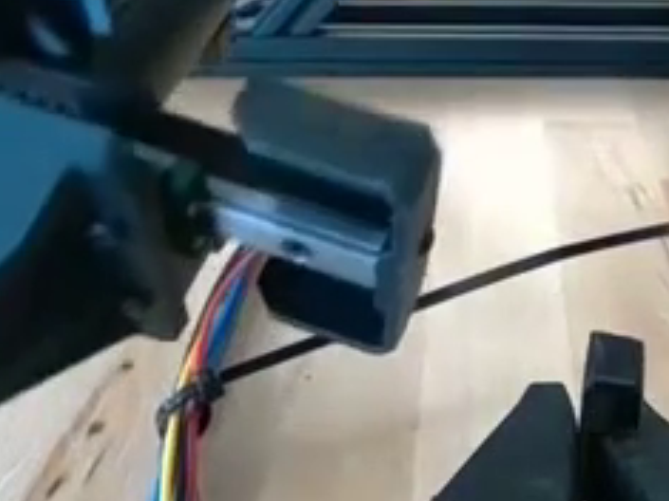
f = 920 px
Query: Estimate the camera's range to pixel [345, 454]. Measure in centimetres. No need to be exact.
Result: approx. 24 centimetres
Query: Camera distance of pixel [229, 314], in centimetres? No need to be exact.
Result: approx. 29 centimetres
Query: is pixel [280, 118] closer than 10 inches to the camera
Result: yes
